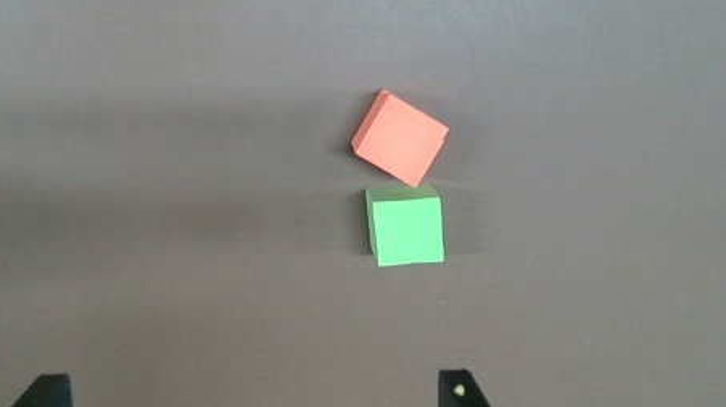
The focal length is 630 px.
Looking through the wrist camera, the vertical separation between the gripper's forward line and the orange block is 30 mm up.
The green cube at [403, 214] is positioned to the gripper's right.
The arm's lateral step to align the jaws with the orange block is 100 mm to the right.
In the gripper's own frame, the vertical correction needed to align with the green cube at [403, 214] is 37 mm down.
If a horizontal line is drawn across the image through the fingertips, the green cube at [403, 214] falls above it.
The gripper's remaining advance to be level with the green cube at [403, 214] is 374 mm.
